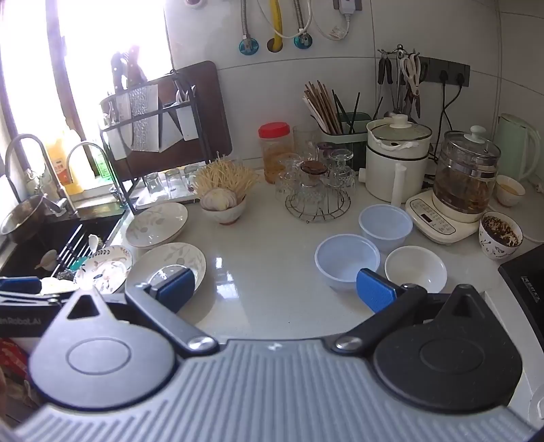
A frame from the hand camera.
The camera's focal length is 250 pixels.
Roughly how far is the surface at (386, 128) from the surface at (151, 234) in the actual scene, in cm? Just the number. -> 65.8
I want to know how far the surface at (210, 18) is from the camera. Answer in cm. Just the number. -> 54.2
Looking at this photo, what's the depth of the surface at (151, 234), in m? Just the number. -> 0.612
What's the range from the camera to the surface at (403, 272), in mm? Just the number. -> 415
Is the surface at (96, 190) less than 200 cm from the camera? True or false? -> True.
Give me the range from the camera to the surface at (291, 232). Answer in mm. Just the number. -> 563
